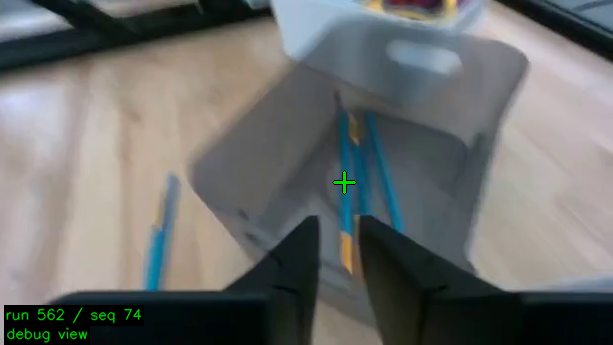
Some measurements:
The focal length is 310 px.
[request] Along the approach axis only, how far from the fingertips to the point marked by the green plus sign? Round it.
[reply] 0.13 m ahead.
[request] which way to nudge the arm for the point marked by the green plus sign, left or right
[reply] From what I can see, right.
